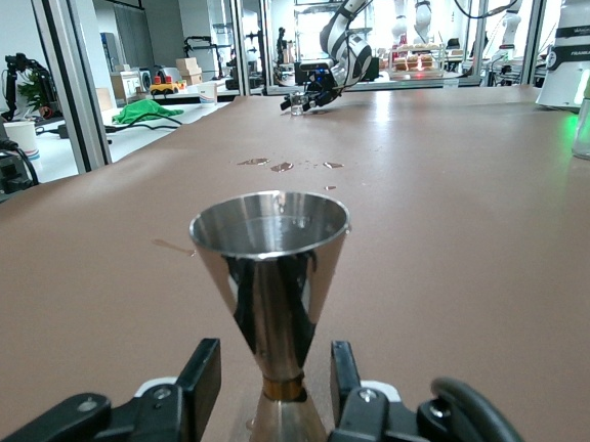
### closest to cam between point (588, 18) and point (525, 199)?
point (525, 199)

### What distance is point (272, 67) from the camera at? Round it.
235 cm

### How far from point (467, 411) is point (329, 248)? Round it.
5 cm

